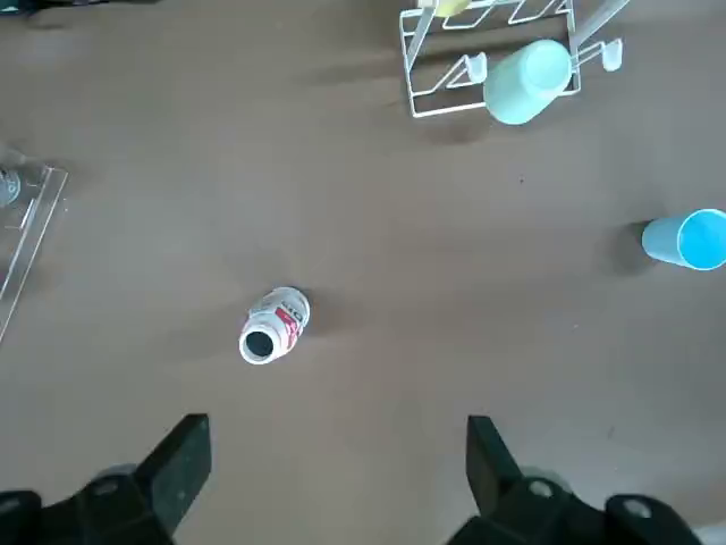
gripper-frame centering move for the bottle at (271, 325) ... left: 0.088 m, then down: 0.030 m
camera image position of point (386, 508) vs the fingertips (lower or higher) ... lower
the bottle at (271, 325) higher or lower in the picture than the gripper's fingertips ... higher
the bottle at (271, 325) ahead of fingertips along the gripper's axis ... 0.275 m
